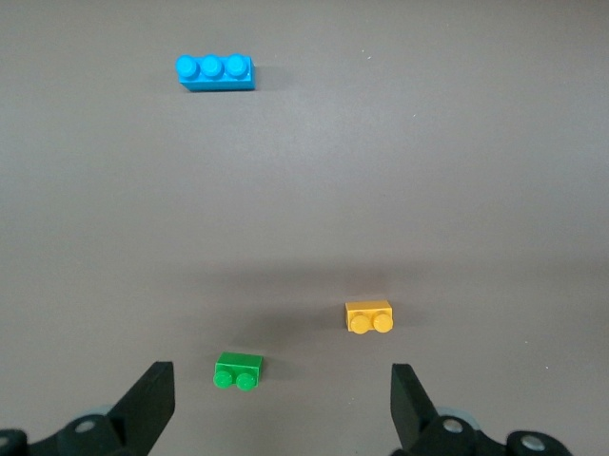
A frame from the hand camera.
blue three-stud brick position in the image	column 216, row 72
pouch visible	No
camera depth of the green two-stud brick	52.4 centimetres
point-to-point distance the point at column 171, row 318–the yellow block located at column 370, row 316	29.6 centimetres
